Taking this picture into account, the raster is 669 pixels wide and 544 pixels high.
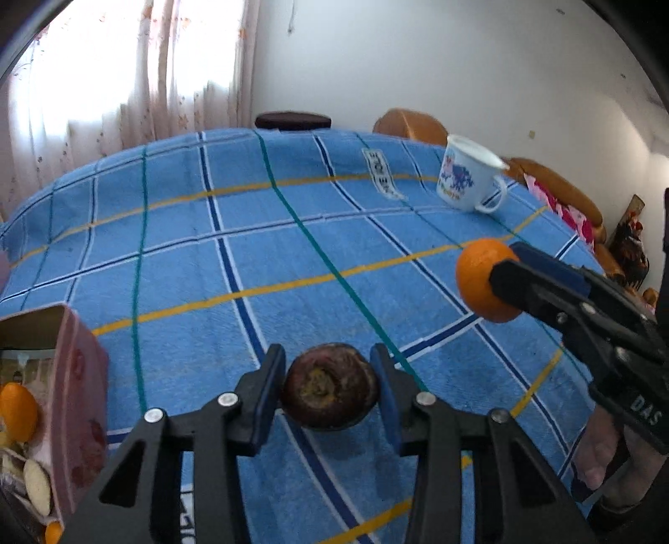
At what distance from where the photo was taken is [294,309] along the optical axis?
16.7 centimetres

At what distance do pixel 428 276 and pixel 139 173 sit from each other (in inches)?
13.33

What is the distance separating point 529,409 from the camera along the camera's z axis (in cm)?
12.4

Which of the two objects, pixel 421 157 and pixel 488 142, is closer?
pixel 421 157

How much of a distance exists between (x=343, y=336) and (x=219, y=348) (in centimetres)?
7.6

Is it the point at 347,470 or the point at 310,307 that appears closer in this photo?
the point at 347,470

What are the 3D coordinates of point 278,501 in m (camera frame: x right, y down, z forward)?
(-0.022, 0.099, 0.085)

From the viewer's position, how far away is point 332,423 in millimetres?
92

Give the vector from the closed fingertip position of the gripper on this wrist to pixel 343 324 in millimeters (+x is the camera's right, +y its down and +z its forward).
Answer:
(11, -10, 34)

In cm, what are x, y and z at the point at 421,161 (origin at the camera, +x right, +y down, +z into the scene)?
(15.7, -20.6, 36.7)

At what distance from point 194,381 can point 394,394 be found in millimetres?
106

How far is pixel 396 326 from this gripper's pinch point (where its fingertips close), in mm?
61

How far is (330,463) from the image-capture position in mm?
103

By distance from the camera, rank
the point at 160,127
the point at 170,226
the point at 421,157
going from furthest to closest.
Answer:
the point at 160,127 > the point at 421,157 > the point at 170,226

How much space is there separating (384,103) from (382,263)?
2.34 metres

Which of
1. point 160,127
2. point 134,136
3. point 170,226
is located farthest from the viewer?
point 160,127

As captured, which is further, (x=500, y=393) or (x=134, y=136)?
(x=134, y=136)

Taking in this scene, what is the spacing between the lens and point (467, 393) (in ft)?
0.44

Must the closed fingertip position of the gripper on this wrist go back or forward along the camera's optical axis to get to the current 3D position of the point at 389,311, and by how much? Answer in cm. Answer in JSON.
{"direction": "forward", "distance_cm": 4.6}

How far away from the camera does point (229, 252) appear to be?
197 mm

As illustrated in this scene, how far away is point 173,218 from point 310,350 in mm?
214

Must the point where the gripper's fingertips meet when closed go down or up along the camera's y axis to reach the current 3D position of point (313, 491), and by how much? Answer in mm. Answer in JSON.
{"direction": "down", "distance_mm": 61}

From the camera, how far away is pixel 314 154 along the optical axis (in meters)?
0.30

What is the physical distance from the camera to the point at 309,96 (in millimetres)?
1853

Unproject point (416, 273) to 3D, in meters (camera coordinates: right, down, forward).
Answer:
(0.076, -0.011, 0.209)

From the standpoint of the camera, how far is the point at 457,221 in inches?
11.86

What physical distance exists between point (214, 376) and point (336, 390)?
0.244ft
